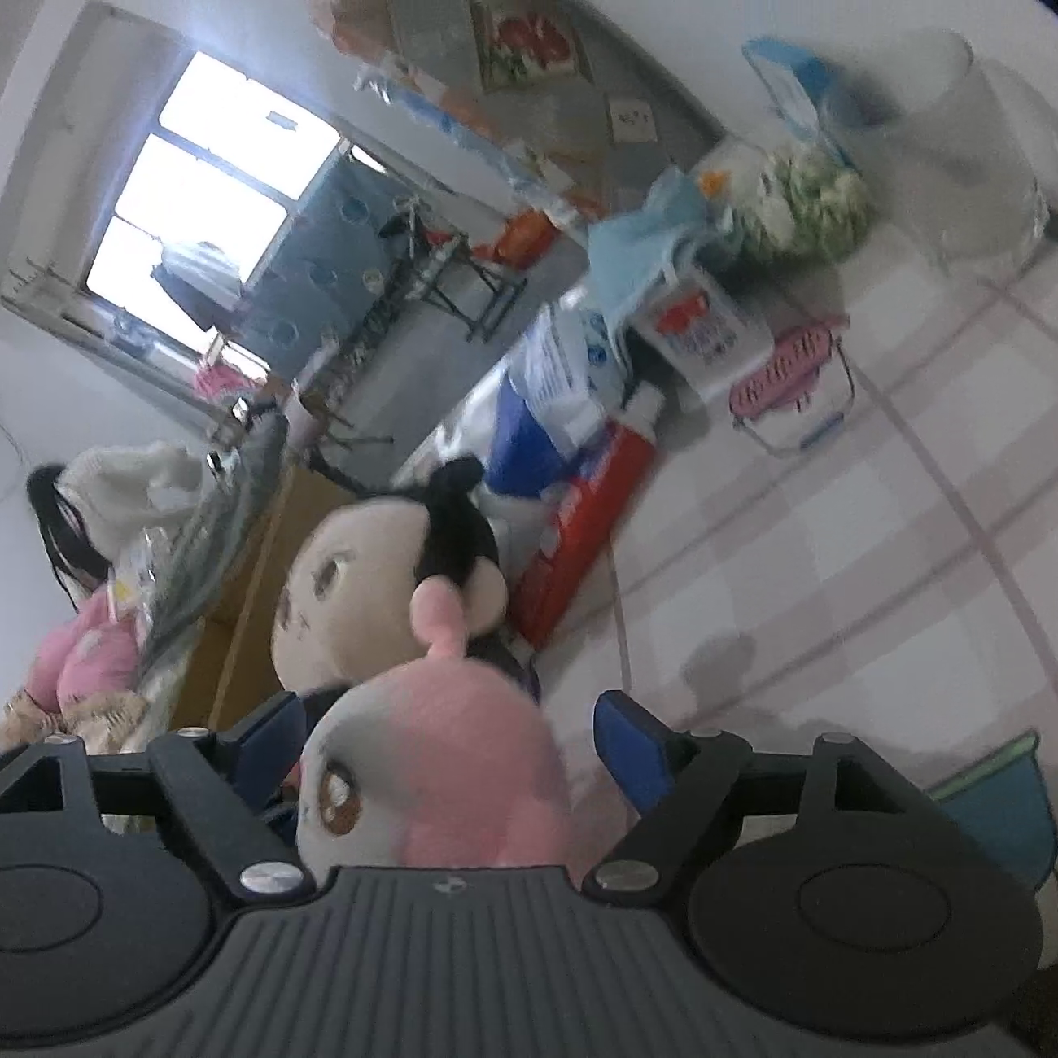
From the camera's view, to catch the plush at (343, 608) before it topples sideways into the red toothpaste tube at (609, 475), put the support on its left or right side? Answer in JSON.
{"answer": "right"}
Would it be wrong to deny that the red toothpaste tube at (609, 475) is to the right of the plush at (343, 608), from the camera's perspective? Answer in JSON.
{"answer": "yes"}
